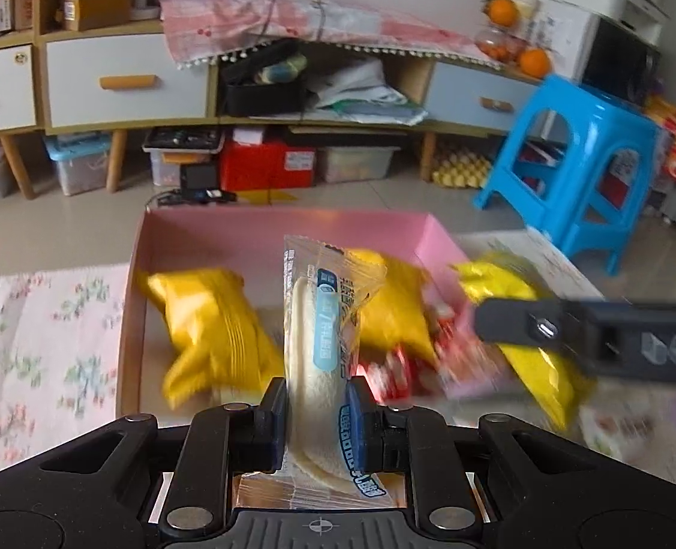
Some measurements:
**Question:** Point to a blue stool, then give the depth in inches.
**Answer:** 573,165, 36.9in

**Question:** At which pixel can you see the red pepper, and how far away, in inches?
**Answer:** I don't see the red pepper anywhere in the frame.

**Question:** Can you see a low cabinet? (yes/no)
**Answer:** Yes.

